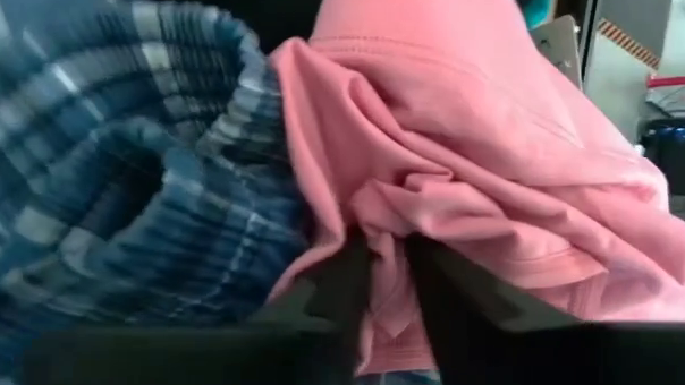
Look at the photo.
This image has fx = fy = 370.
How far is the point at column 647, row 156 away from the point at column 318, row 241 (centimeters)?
290.1
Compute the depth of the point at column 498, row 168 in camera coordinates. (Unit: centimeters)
9.7
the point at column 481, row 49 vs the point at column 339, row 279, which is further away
point at column 481, row 49
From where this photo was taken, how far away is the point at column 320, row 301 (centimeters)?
6.5
